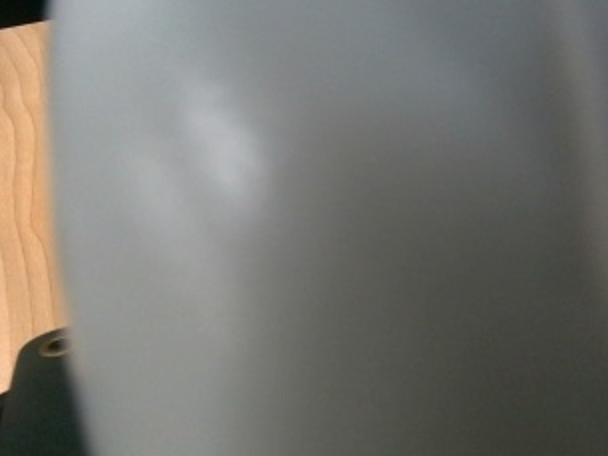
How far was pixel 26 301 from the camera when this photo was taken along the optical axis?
0.231 m

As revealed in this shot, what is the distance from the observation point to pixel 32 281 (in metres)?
0.238

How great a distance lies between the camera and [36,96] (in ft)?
1.112

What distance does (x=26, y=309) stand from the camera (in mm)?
228

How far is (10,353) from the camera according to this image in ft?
0.701

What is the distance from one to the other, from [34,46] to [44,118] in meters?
0.109

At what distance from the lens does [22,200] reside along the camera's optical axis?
10.81 inches

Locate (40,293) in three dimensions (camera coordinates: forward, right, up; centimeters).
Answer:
(23.4, -14.4, -3.6)

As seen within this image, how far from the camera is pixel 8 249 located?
25.1 centimetres

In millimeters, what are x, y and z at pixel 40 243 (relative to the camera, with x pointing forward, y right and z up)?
(254, -156, -10)

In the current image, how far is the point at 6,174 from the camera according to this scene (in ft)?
0.945

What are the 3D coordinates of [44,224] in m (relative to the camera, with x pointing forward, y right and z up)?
(0.263, -0.159, 0.002)

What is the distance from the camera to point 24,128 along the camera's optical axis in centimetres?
31.5
